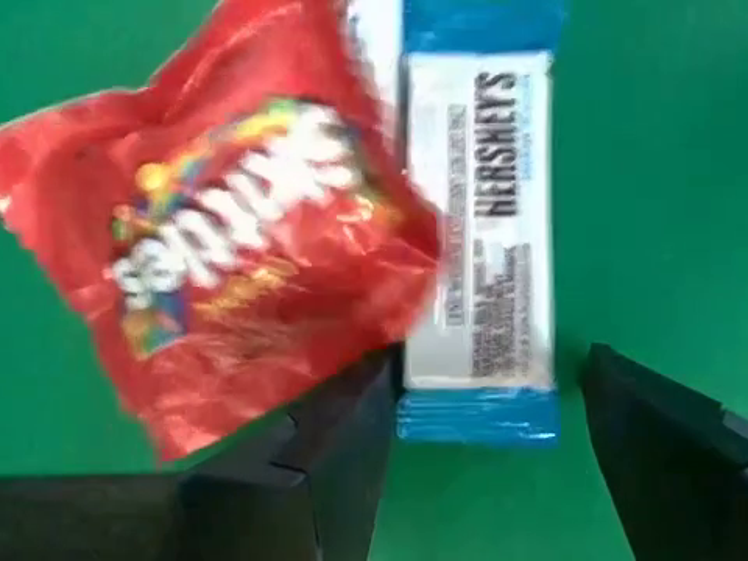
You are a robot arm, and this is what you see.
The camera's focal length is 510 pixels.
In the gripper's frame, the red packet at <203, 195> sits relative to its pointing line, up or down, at 3.9 centimetres up.
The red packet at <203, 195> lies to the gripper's left.
